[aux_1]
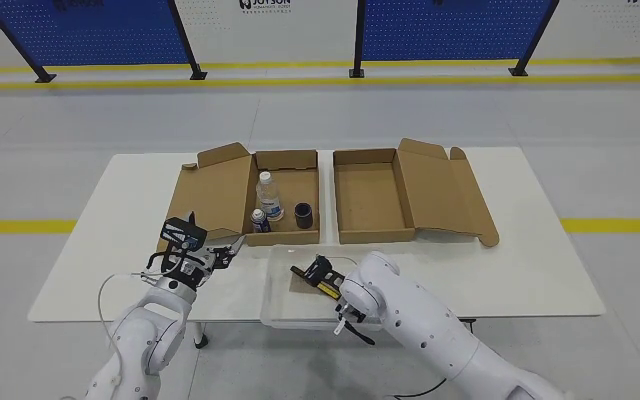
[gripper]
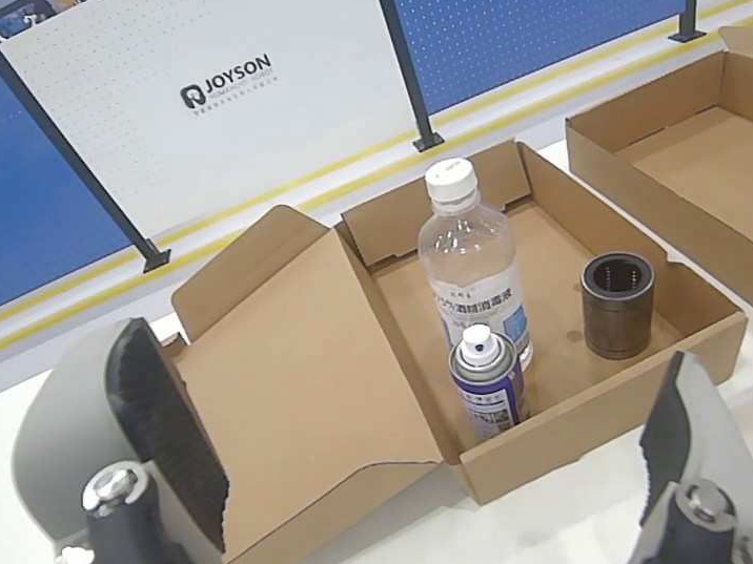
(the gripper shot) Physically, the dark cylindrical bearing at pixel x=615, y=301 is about 8.2 centimeters in length.
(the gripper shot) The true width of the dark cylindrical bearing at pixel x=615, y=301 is 4.8 centimeters.
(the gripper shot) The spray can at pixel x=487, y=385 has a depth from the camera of 30.6 centimeters.
